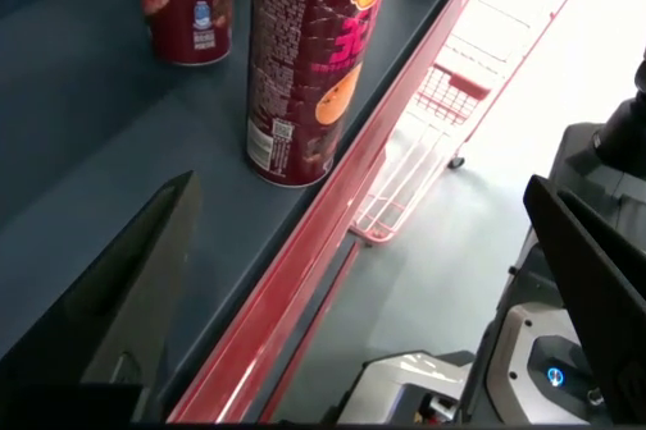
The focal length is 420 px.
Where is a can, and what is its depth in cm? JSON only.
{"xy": [315, 5], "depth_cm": 20.1}
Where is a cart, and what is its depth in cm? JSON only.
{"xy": [441, 97], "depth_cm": 84.0}
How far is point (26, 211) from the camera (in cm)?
25.2
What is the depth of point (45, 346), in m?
0.070
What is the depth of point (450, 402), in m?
1.038
